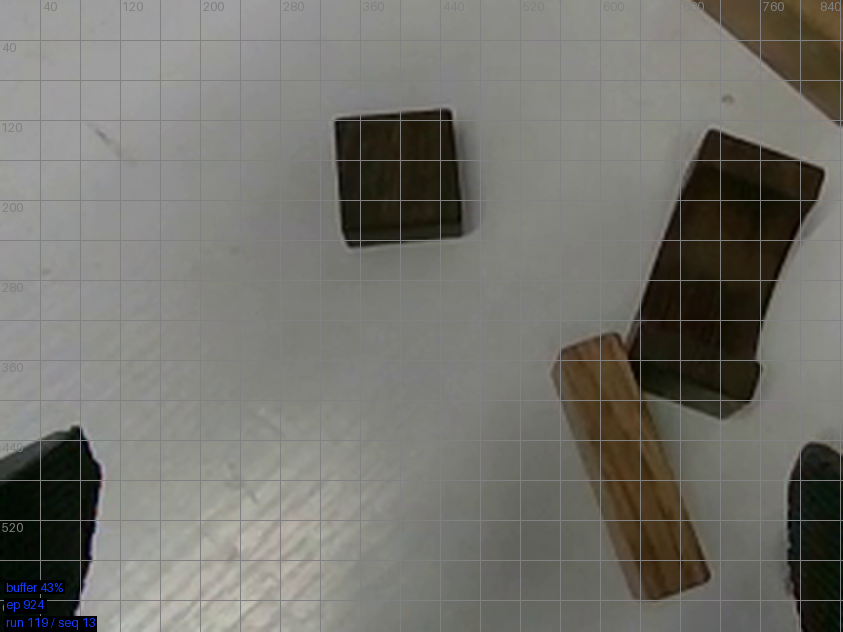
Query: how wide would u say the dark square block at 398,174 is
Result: 30 millimeters.
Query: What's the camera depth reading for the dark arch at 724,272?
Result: 296 millimeters.
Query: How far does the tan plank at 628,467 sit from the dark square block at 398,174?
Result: 92 millimeters.
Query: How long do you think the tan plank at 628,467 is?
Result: 58 millimeters.
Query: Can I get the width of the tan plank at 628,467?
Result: 18 millimeters.
